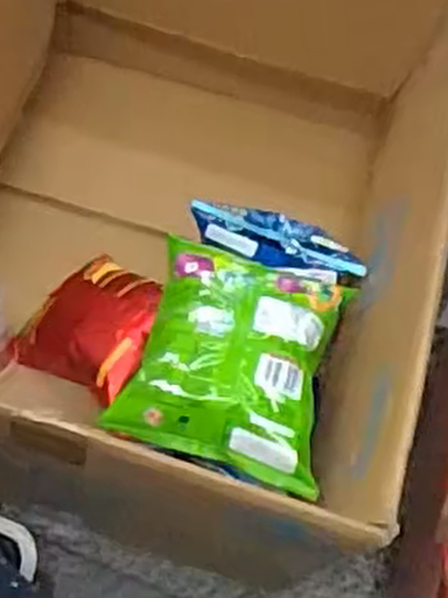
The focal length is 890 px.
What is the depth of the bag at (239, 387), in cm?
69.2
